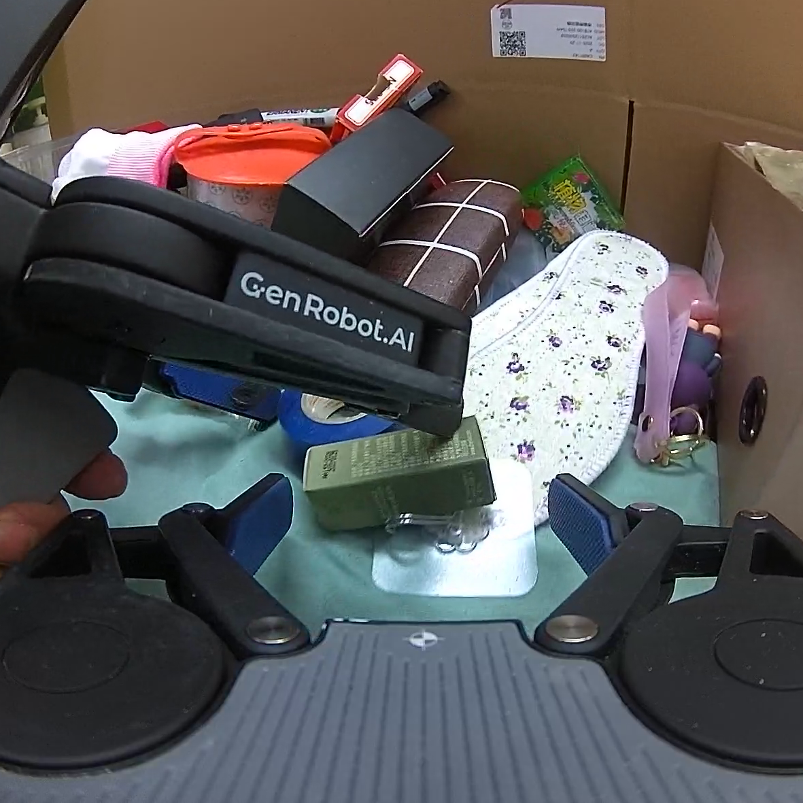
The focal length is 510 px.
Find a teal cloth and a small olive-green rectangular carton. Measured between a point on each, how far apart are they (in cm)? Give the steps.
Teal cloth: at (183, 454), depth ≈ 20.1 cm
Small olive-green rectangular carton: at (365, 482), depth ≈ 15.3 cm
Difference across the image ≈ 8.6 cm
Depth difference = 20.1 - 15.3 = 4.8 cm
Total distance = sqrt(difference across the image^2 + depth difference^2) = sqrt(8.6^2 + 4.8^2) = 9.8 cm
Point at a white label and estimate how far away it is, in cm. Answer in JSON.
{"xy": [523, 30], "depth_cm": 29.4}
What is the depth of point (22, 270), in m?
0.066
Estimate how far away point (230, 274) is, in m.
0.081
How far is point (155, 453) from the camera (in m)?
0.200
